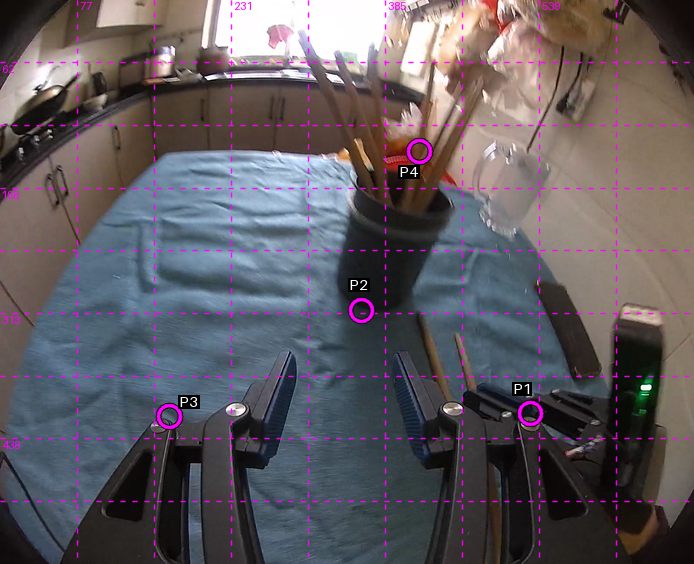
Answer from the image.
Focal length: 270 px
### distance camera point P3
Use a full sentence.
The range from the camera to point P3 is 0.14 m.

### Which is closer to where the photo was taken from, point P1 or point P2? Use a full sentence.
Looking at point P1 and point P2, what sits nearer the lens is point P1.

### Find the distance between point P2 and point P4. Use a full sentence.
The distance from point P2 to point P4 is 0.15 m.

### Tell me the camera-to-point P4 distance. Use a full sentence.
From the lens, point P4 is about 0.20 m away.

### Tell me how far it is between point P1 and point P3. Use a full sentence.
Measured point to point, point P1 and point P3 are 0.25 m apart.

